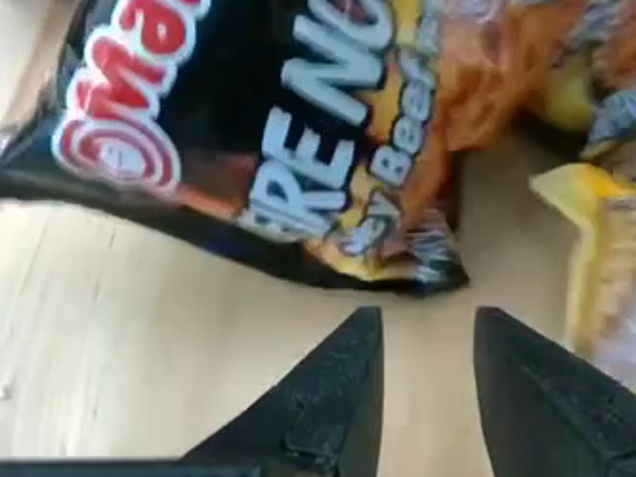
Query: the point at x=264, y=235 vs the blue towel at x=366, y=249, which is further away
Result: no blue towel in this image
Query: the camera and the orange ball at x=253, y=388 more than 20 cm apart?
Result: no orange ball visible
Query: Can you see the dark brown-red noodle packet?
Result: yep
